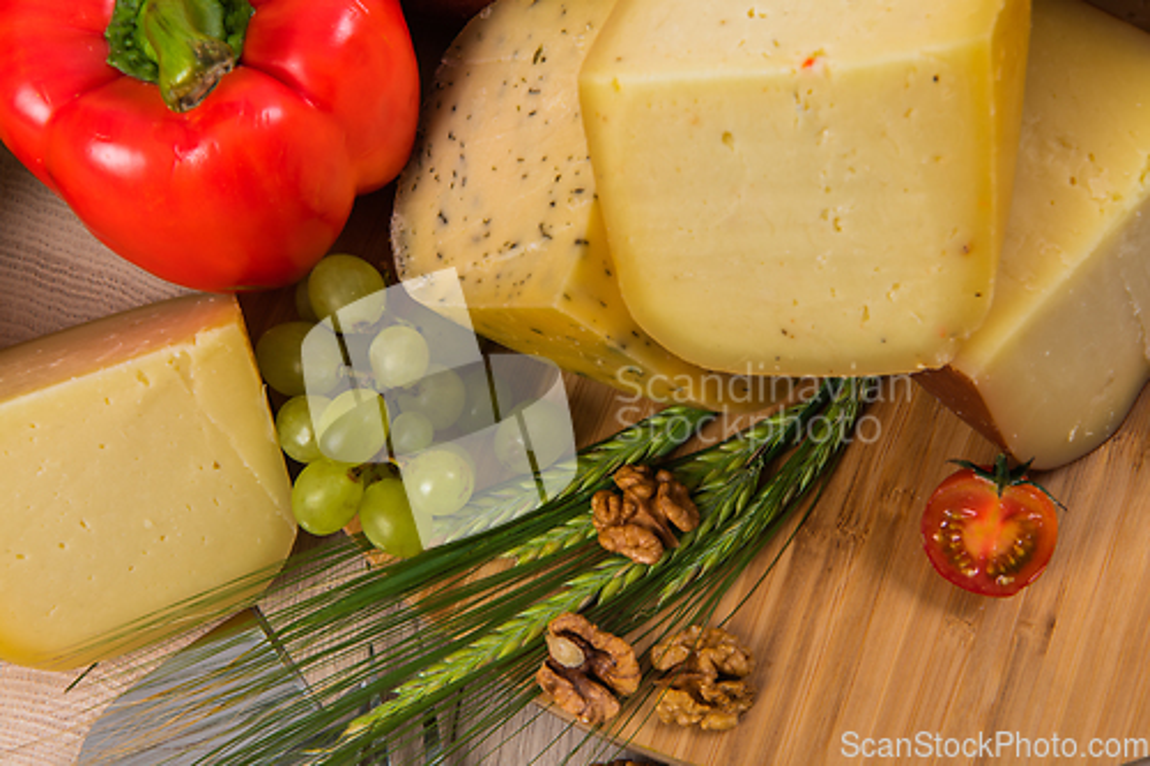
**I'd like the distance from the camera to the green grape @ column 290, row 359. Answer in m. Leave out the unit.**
0.287

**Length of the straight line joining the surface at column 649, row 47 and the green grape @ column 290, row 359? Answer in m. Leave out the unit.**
0.123

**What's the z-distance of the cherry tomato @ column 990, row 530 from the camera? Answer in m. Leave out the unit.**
0.258

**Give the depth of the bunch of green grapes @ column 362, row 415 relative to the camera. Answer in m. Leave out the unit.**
0.272

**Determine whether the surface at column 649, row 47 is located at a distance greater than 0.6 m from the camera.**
no

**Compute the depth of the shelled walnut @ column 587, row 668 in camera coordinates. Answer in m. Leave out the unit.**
0.271

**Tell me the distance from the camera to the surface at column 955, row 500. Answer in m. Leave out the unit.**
0.264

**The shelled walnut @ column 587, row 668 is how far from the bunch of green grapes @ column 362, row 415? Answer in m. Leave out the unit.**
0.085

